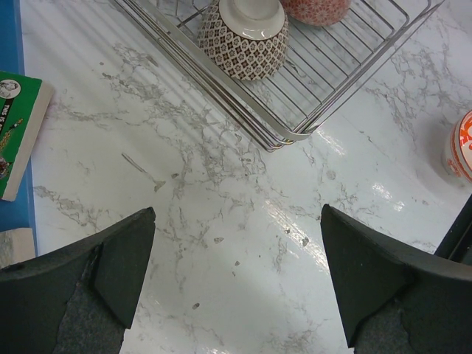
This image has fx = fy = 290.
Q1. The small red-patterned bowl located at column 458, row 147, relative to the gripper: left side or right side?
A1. The answer is right.

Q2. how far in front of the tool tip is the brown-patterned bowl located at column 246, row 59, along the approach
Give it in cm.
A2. 21.9 centimeters forward.

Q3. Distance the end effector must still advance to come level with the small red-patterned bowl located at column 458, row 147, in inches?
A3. 6.7 inches in the pointing direction.

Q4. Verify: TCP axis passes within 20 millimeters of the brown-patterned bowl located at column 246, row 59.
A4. no

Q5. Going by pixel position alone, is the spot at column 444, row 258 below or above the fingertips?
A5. In the photo, the spot at column 444, row 258 is below the fingertips.

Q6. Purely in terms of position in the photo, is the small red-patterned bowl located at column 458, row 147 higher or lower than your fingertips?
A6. In the photo, the small red-patterned bowl located at column 458, row 147 appears higher than the fingertips.

